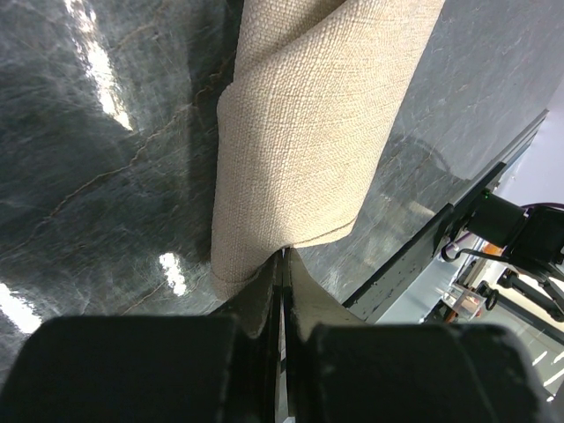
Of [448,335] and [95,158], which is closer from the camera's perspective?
[448,335]

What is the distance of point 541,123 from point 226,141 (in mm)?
753

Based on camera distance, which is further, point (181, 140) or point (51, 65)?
point (181, 140)

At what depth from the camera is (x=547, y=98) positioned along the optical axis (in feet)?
1.79

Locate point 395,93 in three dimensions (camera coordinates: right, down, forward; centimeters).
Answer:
(4.0, -4.4, 12.8)

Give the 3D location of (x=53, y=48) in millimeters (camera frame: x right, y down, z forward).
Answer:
(-46, -32, 67)

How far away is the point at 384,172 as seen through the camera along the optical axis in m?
0.22

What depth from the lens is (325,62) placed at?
0.09 meters

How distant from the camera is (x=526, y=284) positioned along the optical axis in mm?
1347

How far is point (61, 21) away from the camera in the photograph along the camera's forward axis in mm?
66

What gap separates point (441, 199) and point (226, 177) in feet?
1.08

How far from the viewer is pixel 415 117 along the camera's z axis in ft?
0.69

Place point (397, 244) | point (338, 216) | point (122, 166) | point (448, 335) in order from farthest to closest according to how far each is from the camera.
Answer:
point (397, 244) > point (338, 216) > point (122, 166) > point (448, 335)

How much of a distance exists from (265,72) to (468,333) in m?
0.08

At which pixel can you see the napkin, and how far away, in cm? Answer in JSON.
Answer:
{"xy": [317, 132], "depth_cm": 10.6}

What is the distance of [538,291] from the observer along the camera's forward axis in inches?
52.23

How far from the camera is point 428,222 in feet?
1.31

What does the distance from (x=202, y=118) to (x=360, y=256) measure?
7.90 inches
